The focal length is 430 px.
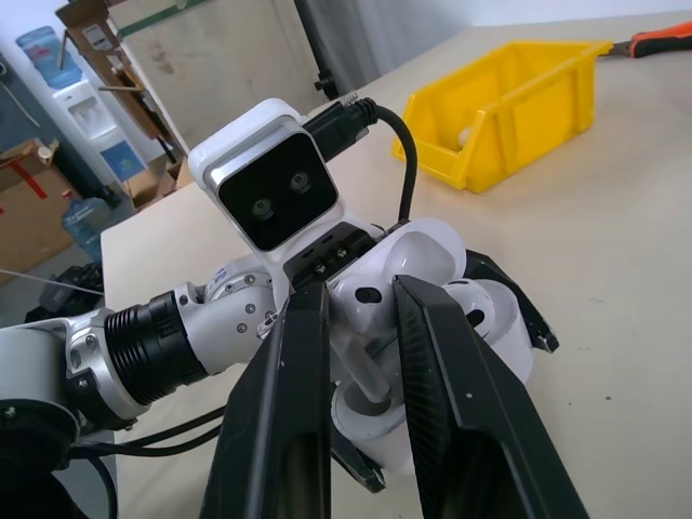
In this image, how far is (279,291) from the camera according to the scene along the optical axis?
186mm

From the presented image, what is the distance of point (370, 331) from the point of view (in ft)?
0.330

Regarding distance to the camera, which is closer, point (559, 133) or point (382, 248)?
point (382, 248)

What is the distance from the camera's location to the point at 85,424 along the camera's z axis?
219 millimetres

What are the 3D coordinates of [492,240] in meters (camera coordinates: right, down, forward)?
(0.117, -0.015, 0.326)

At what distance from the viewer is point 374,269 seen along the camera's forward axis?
10.6 centimetres

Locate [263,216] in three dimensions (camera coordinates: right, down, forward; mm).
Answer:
(-29, -16, 161)

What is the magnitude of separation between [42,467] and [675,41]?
0.636 m

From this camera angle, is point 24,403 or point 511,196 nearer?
point 24,403

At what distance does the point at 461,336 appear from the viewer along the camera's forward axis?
0.071m

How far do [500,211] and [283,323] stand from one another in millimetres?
312

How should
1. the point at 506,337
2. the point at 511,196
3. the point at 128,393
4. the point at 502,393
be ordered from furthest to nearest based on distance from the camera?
the point at 511,196
the point at 128,393
the point at 506,337
the point at 502,393

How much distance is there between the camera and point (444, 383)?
0.206 ft

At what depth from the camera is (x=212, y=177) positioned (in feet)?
0.494

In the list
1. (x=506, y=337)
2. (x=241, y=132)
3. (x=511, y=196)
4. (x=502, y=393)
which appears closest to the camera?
(x=502, y=393)

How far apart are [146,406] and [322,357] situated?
0.662 ft

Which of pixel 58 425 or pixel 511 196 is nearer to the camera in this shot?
pixel 58 425

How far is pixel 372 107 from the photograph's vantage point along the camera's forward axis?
181 mm

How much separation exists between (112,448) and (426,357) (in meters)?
0.245

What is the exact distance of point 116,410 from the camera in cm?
21.9

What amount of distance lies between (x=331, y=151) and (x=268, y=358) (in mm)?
125

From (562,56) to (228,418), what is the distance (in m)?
0.473

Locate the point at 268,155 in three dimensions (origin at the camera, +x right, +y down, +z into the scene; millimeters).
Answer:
(-25, -37, 151)
